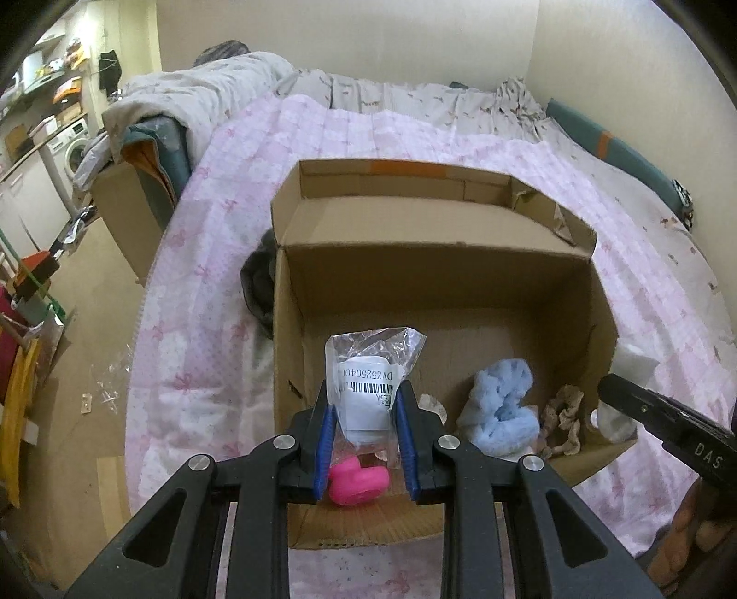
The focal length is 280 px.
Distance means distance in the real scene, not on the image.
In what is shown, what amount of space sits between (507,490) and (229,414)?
242 millimetres

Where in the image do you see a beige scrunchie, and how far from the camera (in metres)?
(562,422), 0.214 metres

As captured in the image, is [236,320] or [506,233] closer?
[506,233]

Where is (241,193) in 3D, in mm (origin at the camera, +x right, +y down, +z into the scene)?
(-188, -182, 374)

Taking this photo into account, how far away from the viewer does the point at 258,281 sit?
272 millimetres

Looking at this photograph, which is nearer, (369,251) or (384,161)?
(369,251)

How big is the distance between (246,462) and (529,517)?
0.245 feet

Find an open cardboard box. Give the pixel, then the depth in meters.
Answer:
(594, 332), 0.207 meters

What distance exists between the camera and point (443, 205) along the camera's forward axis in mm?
290

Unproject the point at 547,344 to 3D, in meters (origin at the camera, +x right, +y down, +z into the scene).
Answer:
(0.208, 0.035, 0.274)

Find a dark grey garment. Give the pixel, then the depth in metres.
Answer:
(258, 286), 0.272 metres

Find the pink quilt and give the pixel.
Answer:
[194, 323]

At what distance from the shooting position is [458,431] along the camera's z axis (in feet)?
0.72

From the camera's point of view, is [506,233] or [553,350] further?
[553,350]

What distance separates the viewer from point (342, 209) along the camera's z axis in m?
0.26

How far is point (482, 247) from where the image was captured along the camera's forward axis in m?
0.19

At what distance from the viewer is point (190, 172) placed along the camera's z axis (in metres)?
0.36

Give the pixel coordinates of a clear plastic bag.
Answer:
(369, 369)

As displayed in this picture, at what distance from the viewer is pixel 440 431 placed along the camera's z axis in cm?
8.1

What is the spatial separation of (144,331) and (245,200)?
23.5 centimetres

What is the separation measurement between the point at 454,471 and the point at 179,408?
10.09 inches

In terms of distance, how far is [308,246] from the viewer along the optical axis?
0.18m

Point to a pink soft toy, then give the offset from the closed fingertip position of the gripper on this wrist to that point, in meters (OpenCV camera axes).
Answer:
(357, 482), offset (-0.005, 0.083, 0.043)
